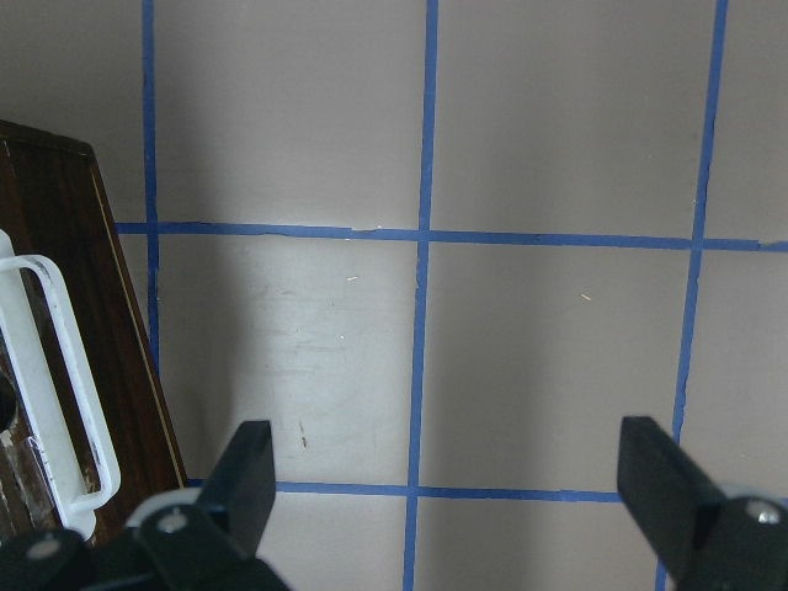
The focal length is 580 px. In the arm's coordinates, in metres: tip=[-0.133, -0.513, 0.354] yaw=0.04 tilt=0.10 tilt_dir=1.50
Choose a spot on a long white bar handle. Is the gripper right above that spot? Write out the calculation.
Long white bar handle: at (75, 504)
Spot straight below the gripper: (422, 295)
Error right in the image ≈ -0.222 m
Error up in the image ≈ -0.110 m
Image right, in the arm's axes = (cos(yaw), sin(yaw)) = (cos(0.04), sin(0.04)) = (0.999, 0.040)
Image up, in the arm's axes = (-sin(yaw), cos(yaw)) = (-0.040, 0.999)
Move = error right × image right + error up × image up = -0.222 × (0.999, 0.040) + (-0.110) × (-0.040, 0.999) = (-0.217, -0.119) m
Goal = tip + move = (-0.133, -0.513) + (-0.217, -0.119) = (-0.350, -0.632) m
Length of the move = √((-0.217)² + (-0.119)²) = 0.247 m
Lined up (within 0.02 m)? 0.247 ≥ 0.02, so no
